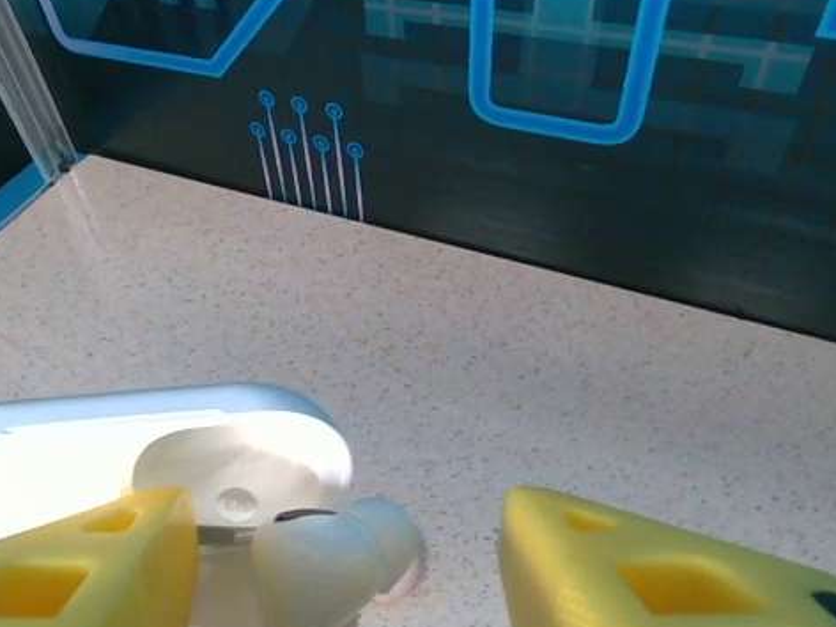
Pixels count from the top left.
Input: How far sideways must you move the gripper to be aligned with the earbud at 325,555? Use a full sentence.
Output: Measured sideways from the fingers, the position of the earbud at 325,555 is 0.003 m to the left.
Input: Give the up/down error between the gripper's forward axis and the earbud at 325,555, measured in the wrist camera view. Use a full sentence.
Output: Viewed through the wrist-mounted camera, the earbud at 325,555 is displaced vertically from the gripper's boresight by 0.003 m down.
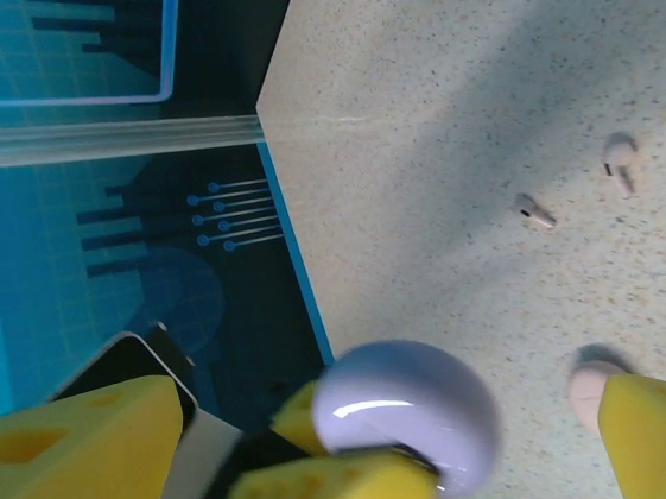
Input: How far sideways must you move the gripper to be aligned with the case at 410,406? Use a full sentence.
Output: Measured sideways from the fingers, the position of the case at 410,406 is 0.005 m to the right.
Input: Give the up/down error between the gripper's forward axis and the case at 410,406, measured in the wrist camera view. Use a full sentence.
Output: Viewed through the wrist-mounted camera, the case at 410,406 is displaced vertically from the gripper's boresight by 0.011 m down.
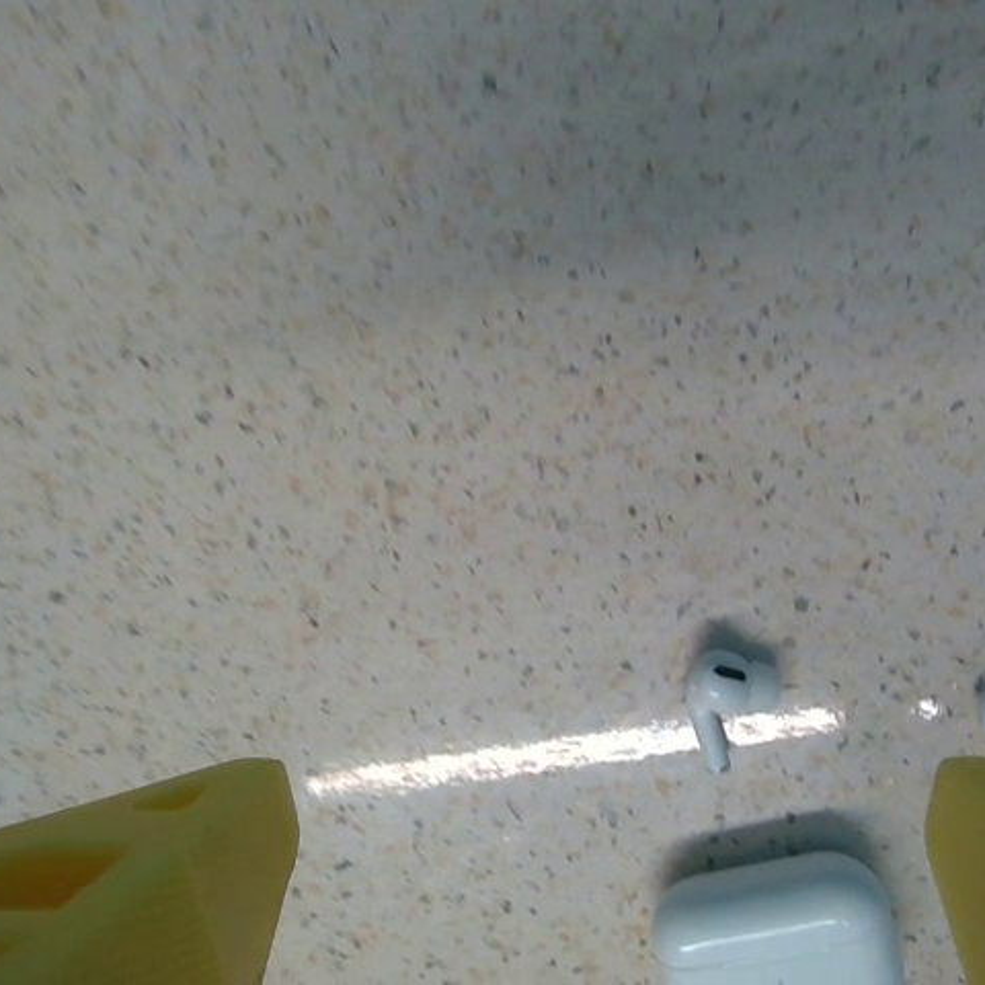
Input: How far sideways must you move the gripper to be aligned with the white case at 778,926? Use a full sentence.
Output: Measured sideways from the fingers, the position of the white case at 778,926 is 0.043 m to the right.
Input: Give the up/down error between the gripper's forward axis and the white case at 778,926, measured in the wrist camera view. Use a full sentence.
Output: Viewed through the wrist-mounted camera, the white case at 778,926 is displaced vertically from the gripper's boresight by 0.109 m down.
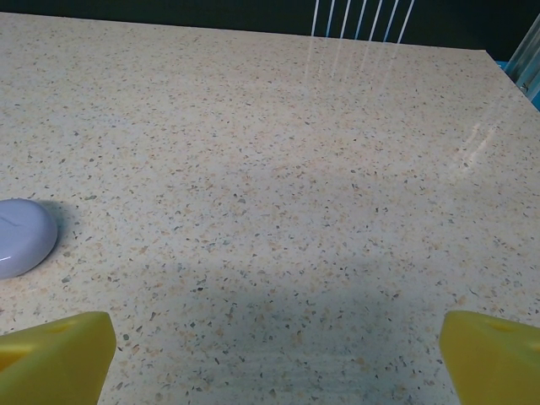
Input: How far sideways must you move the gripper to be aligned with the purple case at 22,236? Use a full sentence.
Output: Measured sideways from the fingers, the position of the purple case at 22,236 is 0.136 m to the left.
